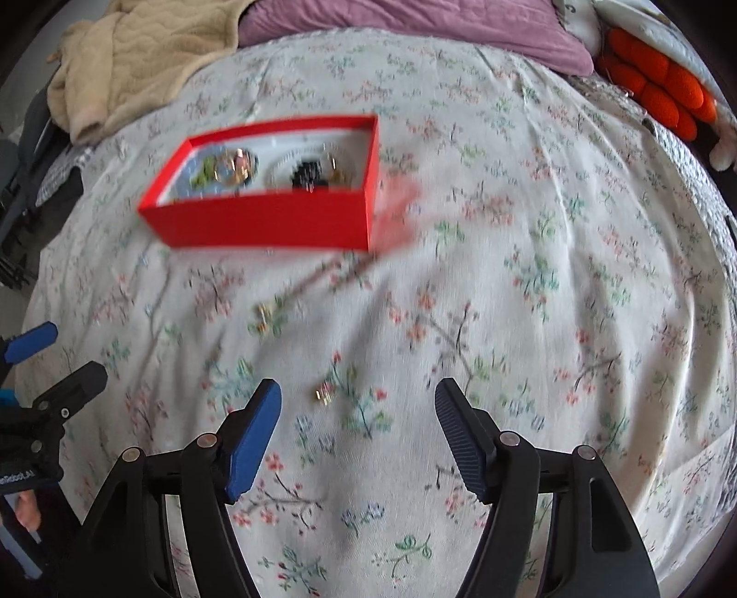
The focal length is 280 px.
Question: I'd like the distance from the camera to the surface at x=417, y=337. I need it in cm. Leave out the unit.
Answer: 16.0

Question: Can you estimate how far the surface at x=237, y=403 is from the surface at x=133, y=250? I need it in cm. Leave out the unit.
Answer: 19.2

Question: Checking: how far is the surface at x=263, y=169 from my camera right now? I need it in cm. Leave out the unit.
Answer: 18.7

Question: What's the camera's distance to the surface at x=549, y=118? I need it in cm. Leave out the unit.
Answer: 23.3

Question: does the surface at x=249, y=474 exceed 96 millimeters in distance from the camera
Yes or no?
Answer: No

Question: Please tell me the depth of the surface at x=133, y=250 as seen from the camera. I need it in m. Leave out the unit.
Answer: 0.205

